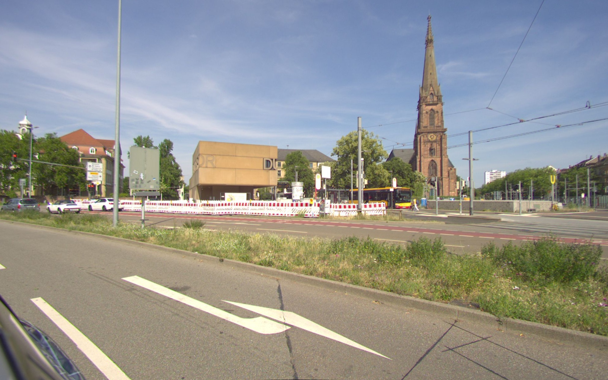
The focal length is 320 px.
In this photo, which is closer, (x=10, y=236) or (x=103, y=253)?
(x=103, y=253)

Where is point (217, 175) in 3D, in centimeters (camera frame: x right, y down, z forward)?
(-921, -151, 3562)

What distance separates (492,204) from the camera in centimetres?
3877

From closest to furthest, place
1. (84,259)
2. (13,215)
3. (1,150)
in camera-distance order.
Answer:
1. (84,259)
2. (13,215)
3. (1,150)

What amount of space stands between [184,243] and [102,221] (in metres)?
9.74

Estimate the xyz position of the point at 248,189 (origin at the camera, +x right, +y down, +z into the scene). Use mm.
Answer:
(-6635, 70, 40913)

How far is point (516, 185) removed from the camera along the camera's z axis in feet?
109

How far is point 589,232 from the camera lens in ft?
46.3

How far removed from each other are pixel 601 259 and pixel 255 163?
34.1m

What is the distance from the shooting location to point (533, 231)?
14892mm

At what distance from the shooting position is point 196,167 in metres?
38.1

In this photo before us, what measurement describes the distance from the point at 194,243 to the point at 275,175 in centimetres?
2892

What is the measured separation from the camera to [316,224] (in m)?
17.6

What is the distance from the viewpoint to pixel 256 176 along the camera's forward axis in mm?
37290

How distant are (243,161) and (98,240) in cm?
2646

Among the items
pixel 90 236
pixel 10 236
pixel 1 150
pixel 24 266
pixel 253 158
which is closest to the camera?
pixel 24 266

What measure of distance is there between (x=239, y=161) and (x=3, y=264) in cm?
2988

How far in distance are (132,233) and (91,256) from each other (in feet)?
9.83

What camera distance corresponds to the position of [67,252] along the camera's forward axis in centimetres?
854

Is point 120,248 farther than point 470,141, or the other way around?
point 470,141

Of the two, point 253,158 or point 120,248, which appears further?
point 253,158

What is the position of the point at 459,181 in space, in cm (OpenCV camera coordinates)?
(1532, -67, 3011)

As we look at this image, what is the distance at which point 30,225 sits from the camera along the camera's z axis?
655 inches
